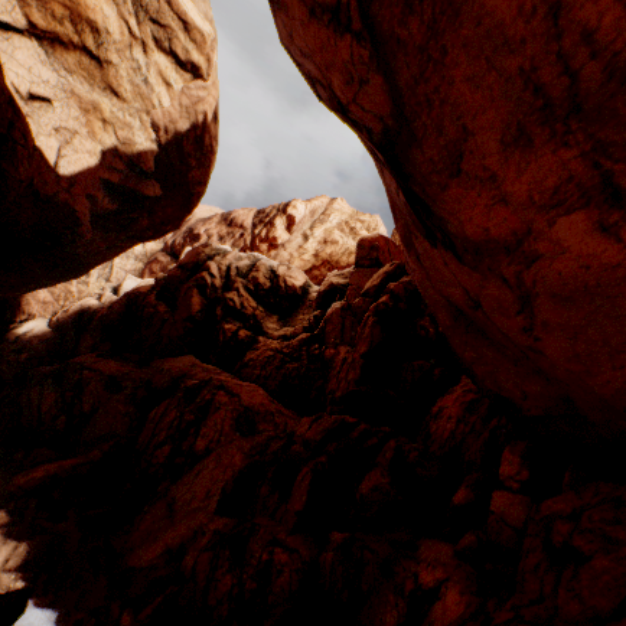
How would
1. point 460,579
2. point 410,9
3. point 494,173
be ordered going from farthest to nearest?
point 460,579, point 494,173, point 410,9

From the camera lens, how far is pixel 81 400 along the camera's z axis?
2896 cm

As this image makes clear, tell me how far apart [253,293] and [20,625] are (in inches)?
1030

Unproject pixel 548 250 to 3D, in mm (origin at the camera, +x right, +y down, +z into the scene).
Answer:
(3523, -934, 6637)

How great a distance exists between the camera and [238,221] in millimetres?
44095

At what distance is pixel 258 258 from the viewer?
131ft

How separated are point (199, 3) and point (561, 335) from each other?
23.0 m

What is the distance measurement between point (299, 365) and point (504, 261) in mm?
23067

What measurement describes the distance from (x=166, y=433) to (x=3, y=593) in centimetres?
919

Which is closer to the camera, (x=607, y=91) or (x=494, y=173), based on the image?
(x=607, y=91)

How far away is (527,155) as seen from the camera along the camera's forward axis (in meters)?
5.65

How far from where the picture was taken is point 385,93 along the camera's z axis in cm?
598

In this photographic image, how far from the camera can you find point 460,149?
19.7 ft

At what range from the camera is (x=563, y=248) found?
643 centimetres

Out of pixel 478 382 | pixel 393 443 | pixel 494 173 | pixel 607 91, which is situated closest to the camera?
pixel 607 91

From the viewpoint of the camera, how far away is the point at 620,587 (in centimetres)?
599

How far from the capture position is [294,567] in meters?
13.3

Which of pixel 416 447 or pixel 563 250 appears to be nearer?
pixel 563 250

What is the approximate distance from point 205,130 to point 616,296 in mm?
22314

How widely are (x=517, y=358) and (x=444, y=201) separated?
452 centimetres

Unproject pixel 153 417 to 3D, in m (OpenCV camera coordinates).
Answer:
(-8.56, 5.71, 25.75)

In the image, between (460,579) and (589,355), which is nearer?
(589,355)

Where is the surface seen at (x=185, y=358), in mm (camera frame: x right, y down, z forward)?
(-8602, 3122, 32324)
